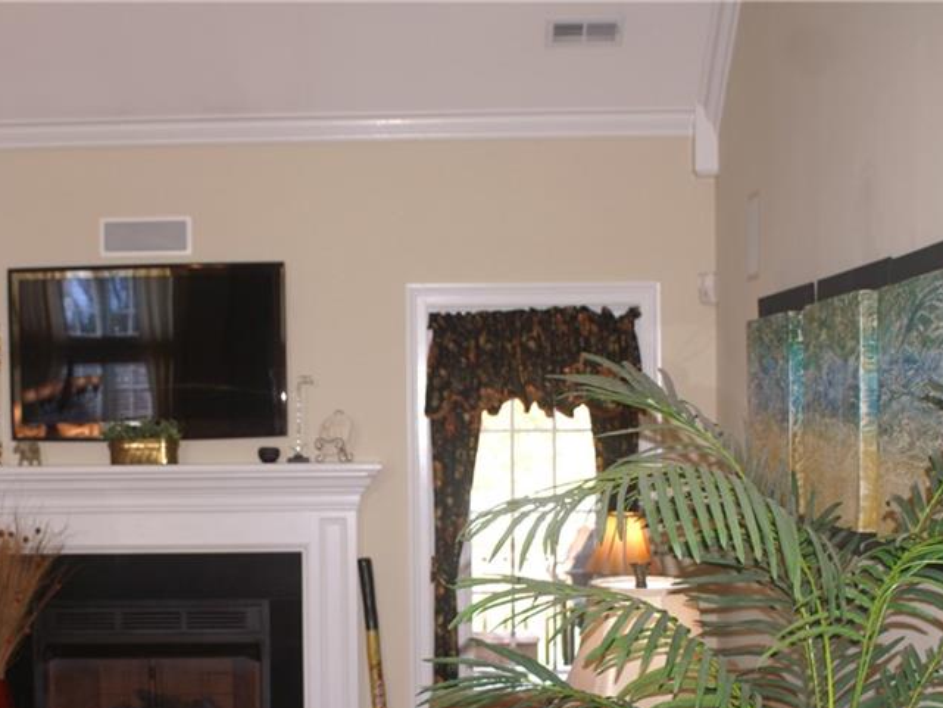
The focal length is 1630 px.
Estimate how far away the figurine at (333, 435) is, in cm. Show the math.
Endpoints: (335, 409), (335, 463)
Physical span ≈ 21.5 cm
Span in the image = 463 - 409 = 54 px
Depth = focal length × physical span / span in the image = 1630 × 21.5 / 54 = 649.0 cm
